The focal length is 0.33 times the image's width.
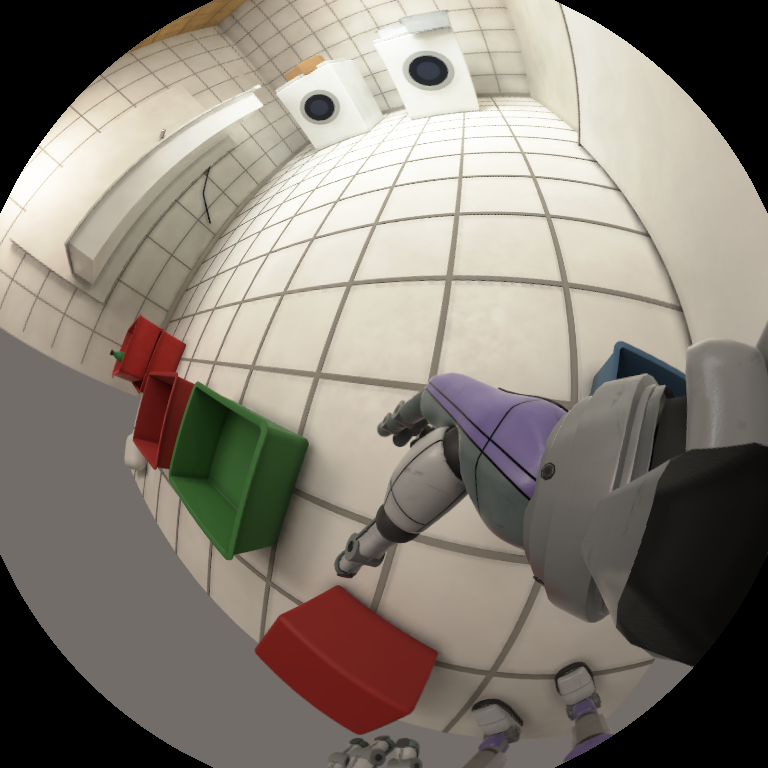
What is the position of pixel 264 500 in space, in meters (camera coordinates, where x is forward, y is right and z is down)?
(0.470, -0.261, 0.254)

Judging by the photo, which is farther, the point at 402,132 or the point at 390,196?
the point at 402,132

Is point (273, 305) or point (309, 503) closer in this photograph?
point (309, 503)

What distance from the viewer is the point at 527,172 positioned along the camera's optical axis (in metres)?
0.643

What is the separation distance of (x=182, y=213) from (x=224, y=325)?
62.71 inches

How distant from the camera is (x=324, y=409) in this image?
603mm

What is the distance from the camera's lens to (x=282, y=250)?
1006mm

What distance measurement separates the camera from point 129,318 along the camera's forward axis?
1.167m

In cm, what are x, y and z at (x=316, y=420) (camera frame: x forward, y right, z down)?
(60.1, -16.5, 8.9)

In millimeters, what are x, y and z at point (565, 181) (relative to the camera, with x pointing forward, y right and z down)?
(564, 695, -775)

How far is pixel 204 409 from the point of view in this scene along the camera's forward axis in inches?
25.96

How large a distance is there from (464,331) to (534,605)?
0.598 metres

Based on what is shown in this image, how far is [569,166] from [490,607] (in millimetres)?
1508

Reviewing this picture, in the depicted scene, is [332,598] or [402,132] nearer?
[332,598]

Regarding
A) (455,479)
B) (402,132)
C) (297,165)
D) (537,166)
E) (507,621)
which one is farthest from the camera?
(297,165)

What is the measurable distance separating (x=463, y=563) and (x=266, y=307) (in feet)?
3.279

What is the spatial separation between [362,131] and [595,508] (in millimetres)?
2831

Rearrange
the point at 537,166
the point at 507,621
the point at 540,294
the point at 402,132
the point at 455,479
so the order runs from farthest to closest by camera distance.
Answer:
the point at 402,132 > the point at 537,166 > the point at 540,294 > the point at 507,621 > the point at 455,479

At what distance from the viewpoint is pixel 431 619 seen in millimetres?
344

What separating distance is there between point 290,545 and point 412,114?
9.427ft

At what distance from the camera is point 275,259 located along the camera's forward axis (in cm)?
99.8

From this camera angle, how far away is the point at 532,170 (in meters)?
0.633

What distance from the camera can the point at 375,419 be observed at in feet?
1.783
